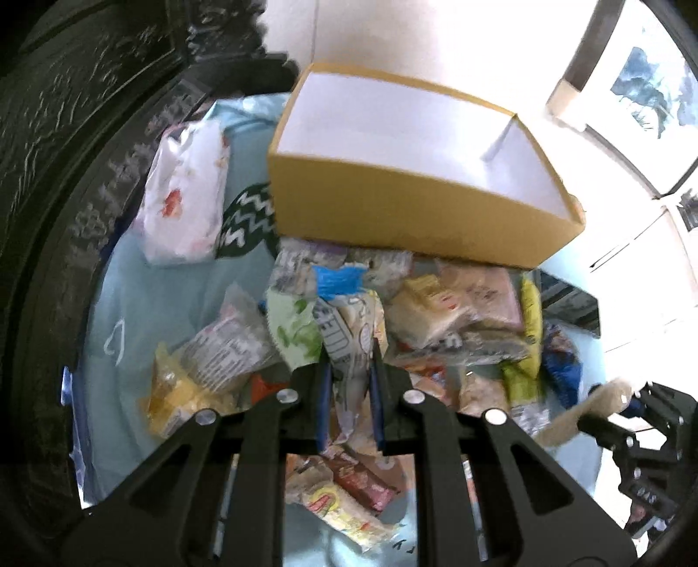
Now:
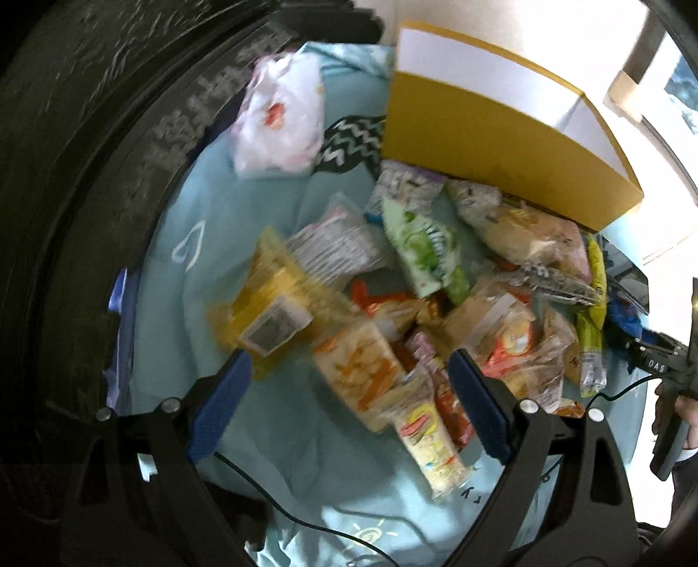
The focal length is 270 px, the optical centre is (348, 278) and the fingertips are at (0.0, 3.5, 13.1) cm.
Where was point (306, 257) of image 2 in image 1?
[203, 361]
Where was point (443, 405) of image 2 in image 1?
[347, 483]
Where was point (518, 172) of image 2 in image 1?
[426, 234]
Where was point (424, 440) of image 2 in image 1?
[330, 514]
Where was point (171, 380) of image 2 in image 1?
[122, 459]
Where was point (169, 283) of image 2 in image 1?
[106, 376]
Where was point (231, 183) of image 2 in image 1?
[145, 274]
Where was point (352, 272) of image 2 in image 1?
[245, 373]
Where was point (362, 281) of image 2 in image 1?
[259, 377]
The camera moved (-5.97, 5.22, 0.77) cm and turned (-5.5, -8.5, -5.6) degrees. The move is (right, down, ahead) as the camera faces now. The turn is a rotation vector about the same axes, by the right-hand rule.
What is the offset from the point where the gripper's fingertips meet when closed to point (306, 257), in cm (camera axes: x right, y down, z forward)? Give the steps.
In image 1: (203, 361)
Lens distortion: too large to triangulate
Estimated depth ≈ 19.6 cm
Right of the camera = (x − centre x) × depth ÷ focal length = (306 − 348) × 19.6 ÷ 270 = -3.0 cm
Down from the camera = (y − centre y) × depth ÷ focal length = (257 − 278) × 19.6 ÷ 270 = -1.5 cm
From the fingertips = (right, down, depth) − fingertips = (-3.0, -1.5, 19.6) − (0.0, 3.5, 13.1) = (-3.0, -5.0, 6.5) cm
Between the fingers? no
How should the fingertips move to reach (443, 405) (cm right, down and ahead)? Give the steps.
In image 1: (347, 483)
Lens distortion: too large to triangulate
Estimated depth ≈ 17.4 cm
Right of the camera ≈ 7.0 cm
Down from the camera ≈ 9.3 cm
From the fingertips = (right, down, depth) − fingertips = (7.0, 9.3, 17.4) − (0.0, 3.5, 13.1) = (7.0, 5.8, 4.3) cm
Between the fingers? no
